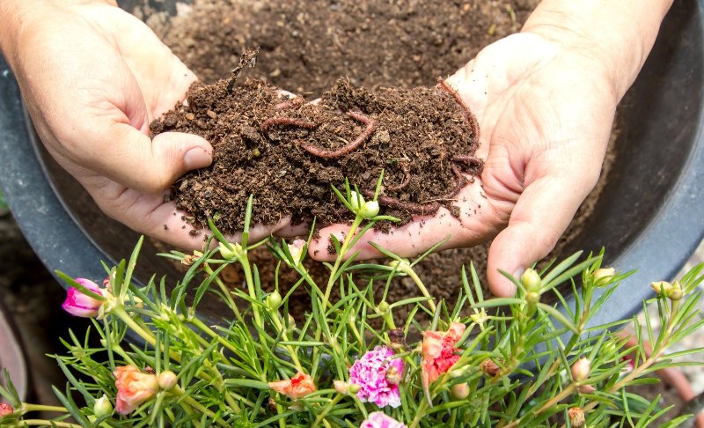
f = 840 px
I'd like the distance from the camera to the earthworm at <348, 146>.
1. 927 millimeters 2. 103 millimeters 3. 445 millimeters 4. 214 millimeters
3
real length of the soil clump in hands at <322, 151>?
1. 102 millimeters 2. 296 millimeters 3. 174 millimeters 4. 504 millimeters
3
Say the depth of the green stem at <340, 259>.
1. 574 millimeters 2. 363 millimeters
2
